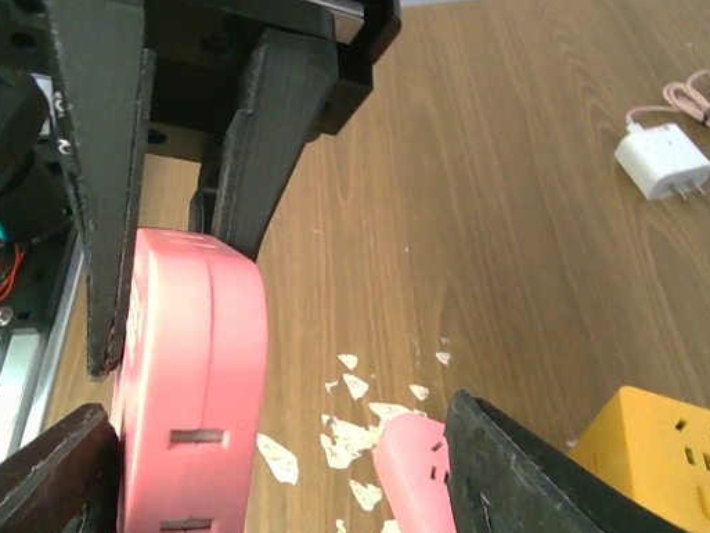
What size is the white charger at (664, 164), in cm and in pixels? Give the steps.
Actual size ≈ 6.4 cm
Edge pixels: (628, 124), (689, 192)
Size in pixels = √((689 - 628)² + (192 - 124)²) = 91 px
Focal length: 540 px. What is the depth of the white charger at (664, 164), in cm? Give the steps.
Depth = focal length × actual size / size in pixels = 540 × 6.4 / 91 = 38.0 cm
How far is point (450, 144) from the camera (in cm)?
43.6
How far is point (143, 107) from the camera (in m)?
0.11
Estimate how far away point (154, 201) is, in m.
0.45
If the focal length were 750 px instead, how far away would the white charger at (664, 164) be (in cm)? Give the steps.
Depth = focal length × actual size / size in pixels = 750 × 6.4 / 91 = 52.7 cm
